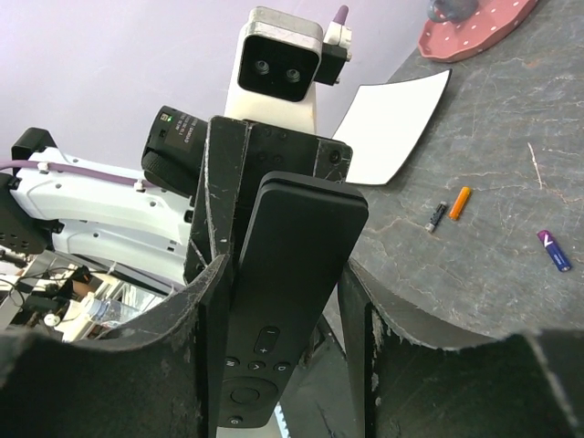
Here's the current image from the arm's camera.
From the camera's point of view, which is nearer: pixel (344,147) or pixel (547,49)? pixel (344,147)
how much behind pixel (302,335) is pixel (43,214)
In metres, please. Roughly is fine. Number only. 0.20
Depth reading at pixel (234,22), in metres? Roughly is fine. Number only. 0.62
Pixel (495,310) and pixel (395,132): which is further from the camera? pixel (395,132)
